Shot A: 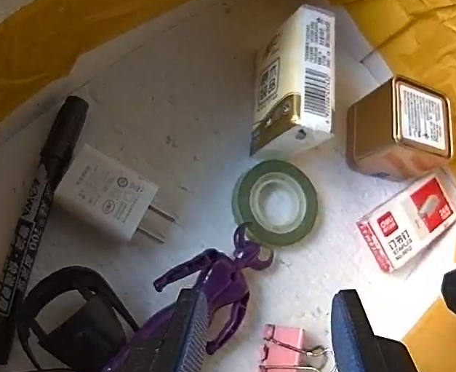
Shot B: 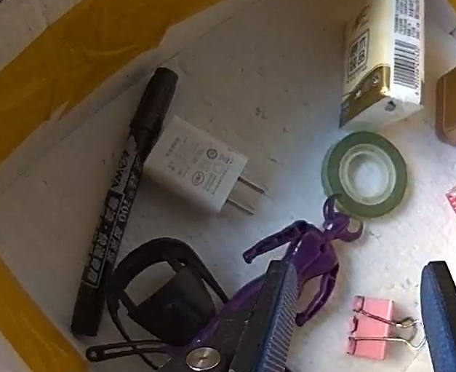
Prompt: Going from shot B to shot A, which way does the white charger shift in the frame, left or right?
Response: left

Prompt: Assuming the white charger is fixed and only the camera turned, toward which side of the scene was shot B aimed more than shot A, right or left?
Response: left

